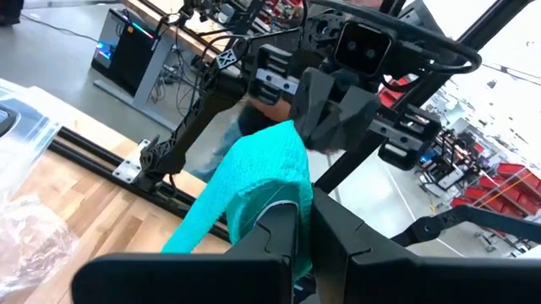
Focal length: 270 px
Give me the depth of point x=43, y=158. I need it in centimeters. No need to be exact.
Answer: 62 centimeters
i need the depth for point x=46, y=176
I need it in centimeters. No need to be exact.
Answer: 59 centimeters
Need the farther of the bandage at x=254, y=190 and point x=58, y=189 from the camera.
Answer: point x=58, y=189
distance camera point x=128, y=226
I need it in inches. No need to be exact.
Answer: 25 inches
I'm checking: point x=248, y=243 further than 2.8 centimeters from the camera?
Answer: yep
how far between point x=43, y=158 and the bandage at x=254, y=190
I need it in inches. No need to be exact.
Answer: 29 inches
